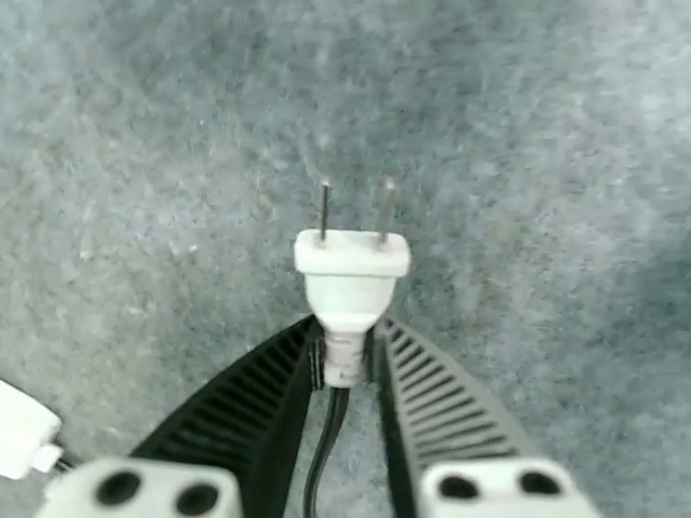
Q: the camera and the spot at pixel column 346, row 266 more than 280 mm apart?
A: Nope
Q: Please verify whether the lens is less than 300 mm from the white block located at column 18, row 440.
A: Yep
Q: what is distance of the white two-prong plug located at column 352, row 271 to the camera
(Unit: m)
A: I'd say 0.114 m.
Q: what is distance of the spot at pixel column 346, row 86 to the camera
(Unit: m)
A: Somewhere near 0.151 m.
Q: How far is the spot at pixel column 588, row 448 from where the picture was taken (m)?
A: It's 0.190 m away.
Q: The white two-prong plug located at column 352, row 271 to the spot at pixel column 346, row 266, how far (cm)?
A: About 0.2 cm.
